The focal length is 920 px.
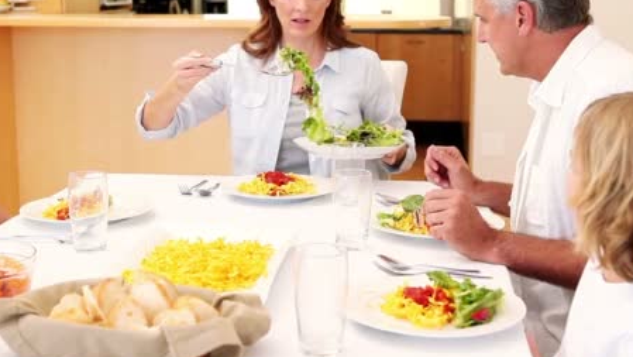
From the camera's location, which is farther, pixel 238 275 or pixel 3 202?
pixel 3 202

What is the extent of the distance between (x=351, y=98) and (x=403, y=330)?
154cm

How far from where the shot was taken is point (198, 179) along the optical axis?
232 cm

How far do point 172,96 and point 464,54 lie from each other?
15.0 feet

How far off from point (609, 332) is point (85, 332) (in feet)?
2.25

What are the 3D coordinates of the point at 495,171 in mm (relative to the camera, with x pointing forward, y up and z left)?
(4974, 38, -959)

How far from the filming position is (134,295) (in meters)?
1.20

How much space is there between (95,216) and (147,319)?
1.79ft

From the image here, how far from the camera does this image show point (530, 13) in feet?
6.39

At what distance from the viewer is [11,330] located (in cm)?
116

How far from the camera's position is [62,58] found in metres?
4.31

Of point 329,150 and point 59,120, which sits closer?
point 329,150

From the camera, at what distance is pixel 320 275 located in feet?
4.03

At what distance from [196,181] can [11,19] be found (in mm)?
2063

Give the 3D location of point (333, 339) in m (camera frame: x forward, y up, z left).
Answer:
(1.23, -0.21, -0.02)

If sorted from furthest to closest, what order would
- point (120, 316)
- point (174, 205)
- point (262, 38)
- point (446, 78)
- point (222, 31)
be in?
point (446, 78) > point (222, 31) > point (262, 38) > point (174, 205) > point (120, 316)

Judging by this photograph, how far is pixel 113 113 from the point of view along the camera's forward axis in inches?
172

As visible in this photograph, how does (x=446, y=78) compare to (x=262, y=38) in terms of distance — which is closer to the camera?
(x=262, y=38)

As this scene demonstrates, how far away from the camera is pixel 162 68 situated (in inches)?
169

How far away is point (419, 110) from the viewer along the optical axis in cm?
705

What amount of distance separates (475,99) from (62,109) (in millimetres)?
2125

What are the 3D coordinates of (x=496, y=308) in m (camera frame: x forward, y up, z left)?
(1.37, -0.19, -0.27)

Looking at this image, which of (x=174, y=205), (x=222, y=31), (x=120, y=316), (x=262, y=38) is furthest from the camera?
(x=222, y=31)
